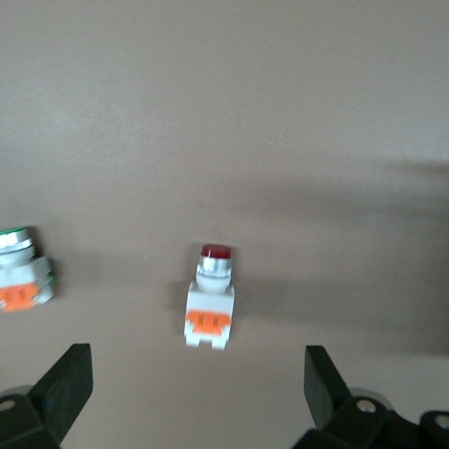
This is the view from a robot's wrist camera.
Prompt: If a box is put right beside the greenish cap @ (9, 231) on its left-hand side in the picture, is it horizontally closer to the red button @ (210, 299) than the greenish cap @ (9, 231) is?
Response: no

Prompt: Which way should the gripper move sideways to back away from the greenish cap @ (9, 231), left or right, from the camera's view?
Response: right

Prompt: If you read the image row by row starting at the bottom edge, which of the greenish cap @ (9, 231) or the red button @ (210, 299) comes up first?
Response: the red button

